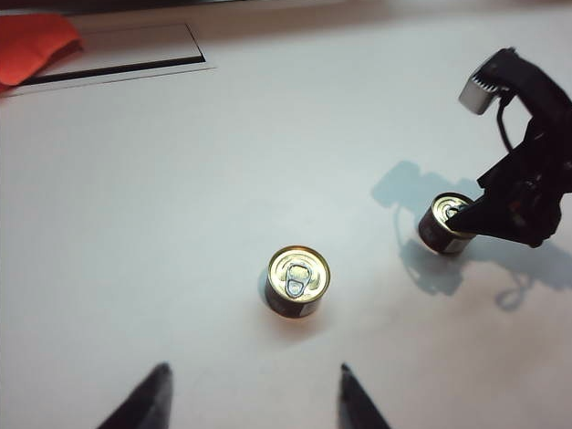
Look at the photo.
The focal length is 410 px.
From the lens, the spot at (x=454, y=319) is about 39 centimeters away.
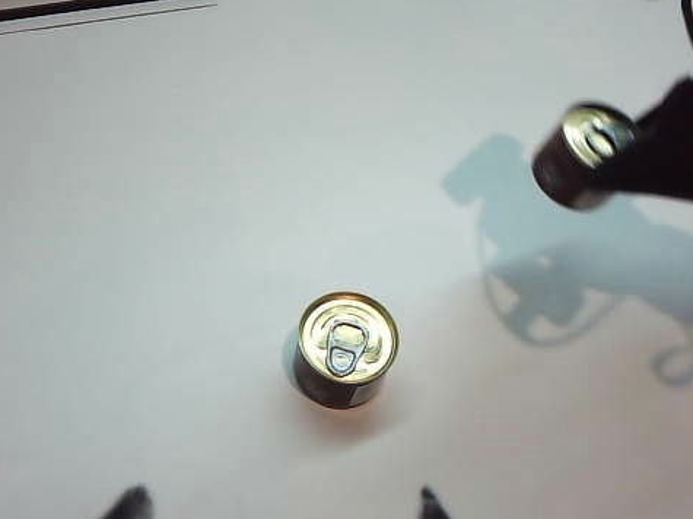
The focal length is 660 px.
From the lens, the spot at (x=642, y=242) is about 47 centimeters away.
